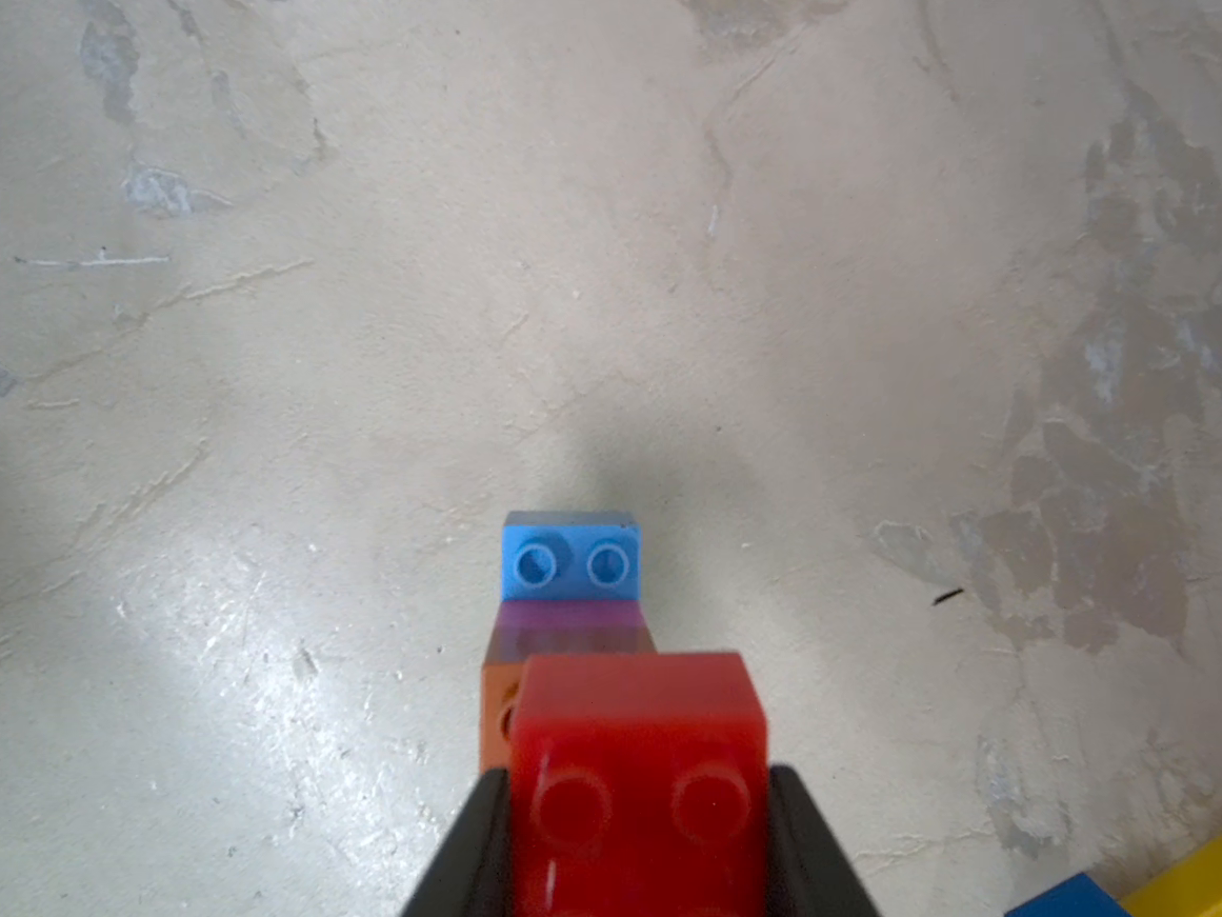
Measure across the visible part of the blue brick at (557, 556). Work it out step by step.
Actual size ≈ 3.3 cm
Edge pixels: (502, 556), (639, 556)
Apparent size = 639 - 502 = 137 px
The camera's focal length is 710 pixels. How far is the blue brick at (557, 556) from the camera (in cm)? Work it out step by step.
Distance from the camera = focal length · actual size / apparent size = 710 · 3.3 / 137 = 17.1 cm
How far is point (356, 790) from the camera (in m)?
0.215
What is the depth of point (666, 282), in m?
0.224
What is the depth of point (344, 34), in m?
0.211
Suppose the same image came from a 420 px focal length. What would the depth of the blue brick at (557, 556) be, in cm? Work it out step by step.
Distance from the camera = focal length · actual size / apparent size = 420 · 3.3 / 137 = 10.1 cm
